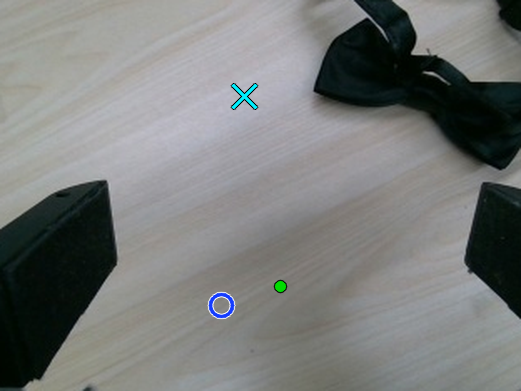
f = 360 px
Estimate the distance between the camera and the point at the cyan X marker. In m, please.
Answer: About 0.186 m.
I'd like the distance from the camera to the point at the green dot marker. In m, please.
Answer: About 0.169 m.
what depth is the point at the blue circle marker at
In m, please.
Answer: About 0.170 m.
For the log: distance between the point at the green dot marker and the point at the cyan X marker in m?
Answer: About 0.097 m.
